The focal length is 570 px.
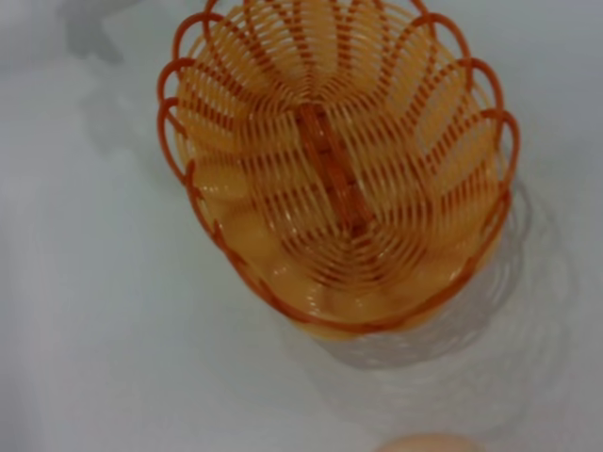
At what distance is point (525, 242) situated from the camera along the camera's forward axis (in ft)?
0.870

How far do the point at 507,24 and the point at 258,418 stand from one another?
0.257 meters

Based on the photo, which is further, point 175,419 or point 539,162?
point 539,162

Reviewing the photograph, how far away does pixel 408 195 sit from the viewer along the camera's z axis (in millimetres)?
254

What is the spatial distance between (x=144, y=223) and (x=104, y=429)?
0.098m

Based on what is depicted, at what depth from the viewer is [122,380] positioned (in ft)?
0.817

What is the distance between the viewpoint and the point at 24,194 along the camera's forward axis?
0.988 feet

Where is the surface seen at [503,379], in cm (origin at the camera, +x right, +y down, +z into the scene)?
(8.0, 6.3, 23.7)

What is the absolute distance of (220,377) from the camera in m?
0.246

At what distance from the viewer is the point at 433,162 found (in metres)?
0.256

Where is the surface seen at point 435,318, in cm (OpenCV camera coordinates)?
(5.6, 4.0, 25.0)

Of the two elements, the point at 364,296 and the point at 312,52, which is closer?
the point at 364,296

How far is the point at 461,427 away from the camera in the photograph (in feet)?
0.752

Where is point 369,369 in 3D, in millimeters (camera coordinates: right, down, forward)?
(26, 60, 243)

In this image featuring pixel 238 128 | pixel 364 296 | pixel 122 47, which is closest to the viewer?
pixel 364 296

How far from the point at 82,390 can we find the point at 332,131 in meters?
0.161

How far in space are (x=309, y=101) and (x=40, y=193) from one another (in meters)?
0.149

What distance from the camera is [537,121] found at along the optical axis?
299mm

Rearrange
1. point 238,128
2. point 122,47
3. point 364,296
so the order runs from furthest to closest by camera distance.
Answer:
point 122,47 > point 238,128 > point 364,296

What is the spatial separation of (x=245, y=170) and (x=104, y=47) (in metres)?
0.151

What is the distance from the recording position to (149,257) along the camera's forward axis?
0.277m

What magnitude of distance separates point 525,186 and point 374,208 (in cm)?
8.1

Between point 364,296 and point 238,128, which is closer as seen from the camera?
point 364,296
